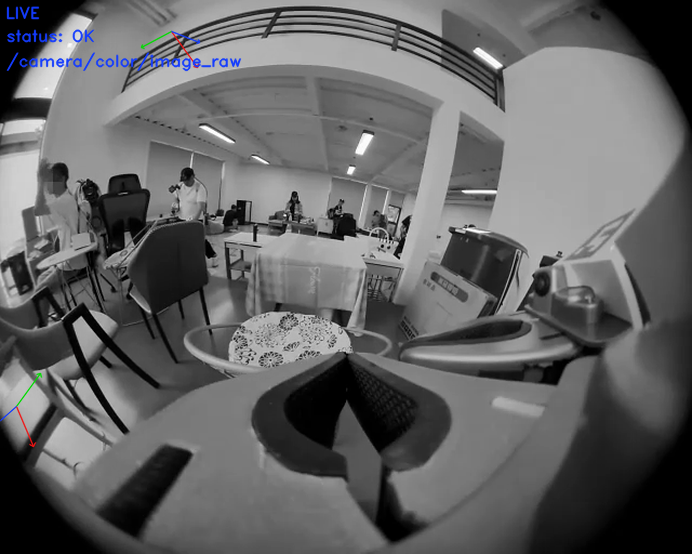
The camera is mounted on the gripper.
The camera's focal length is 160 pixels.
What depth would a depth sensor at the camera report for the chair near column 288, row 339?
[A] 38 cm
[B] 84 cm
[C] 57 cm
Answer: C
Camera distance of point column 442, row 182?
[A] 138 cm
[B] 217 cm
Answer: A
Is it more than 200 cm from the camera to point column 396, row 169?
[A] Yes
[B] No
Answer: A
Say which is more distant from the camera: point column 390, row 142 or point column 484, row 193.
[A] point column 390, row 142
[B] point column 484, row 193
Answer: B
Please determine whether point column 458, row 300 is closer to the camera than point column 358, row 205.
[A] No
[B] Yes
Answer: B
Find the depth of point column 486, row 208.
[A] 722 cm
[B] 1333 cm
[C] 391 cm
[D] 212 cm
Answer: C
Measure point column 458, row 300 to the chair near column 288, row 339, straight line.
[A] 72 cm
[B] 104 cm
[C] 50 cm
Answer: B
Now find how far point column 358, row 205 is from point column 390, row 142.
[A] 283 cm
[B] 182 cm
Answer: A
